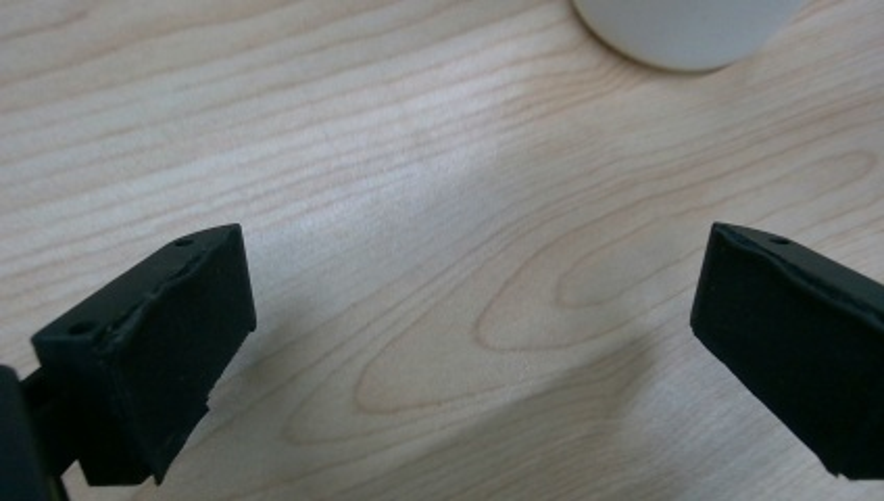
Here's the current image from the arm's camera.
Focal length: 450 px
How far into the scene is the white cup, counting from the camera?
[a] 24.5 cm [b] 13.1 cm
b
